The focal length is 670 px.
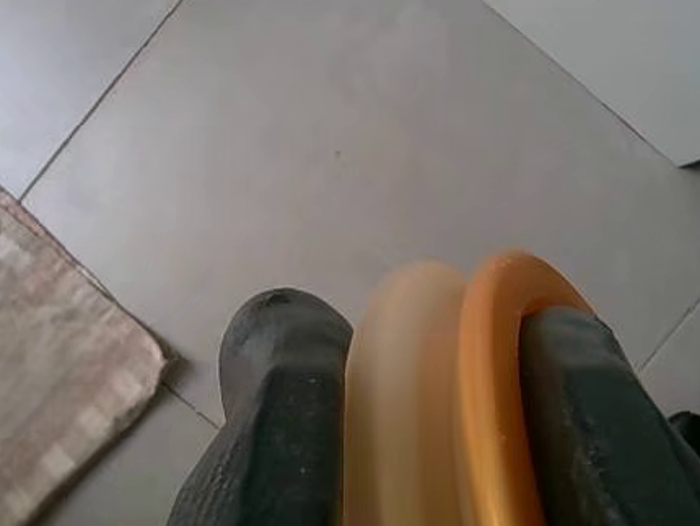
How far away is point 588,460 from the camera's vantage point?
59 millimetres

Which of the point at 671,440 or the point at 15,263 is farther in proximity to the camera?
the point at 15,263

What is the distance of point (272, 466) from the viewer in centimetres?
6.0

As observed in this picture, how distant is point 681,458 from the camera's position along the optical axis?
2.30 inches

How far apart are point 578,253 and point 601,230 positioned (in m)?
0.032

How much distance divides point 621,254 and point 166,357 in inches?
18.24

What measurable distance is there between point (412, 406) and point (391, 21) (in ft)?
2.067

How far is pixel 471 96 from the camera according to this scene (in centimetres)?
65.3

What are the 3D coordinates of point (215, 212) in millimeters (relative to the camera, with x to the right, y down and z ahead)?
(-130, -48, 657)

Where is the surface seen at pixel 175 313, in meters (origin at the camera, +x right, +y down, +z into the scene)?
(-0.171, 0.051, 0.655)

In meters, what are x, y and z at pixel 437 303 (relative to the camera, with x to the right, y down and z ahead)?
(0.013, 0.006, 0.096)

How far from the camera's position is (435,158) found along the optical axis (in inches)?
25.75

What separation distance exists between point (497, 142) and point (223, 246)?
288 millimetres

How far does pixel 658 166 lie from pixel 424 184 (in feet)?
0.779

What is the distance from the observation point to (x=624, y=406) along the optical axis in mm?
65

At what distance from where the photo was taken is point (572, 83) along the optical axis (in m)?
0.653

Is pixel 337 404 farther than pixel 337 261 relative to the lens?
No

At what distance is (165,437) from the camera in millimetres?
653

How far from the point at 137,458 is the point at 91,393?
78 millimetres

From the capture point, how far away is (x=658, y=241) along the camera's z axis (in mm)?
654
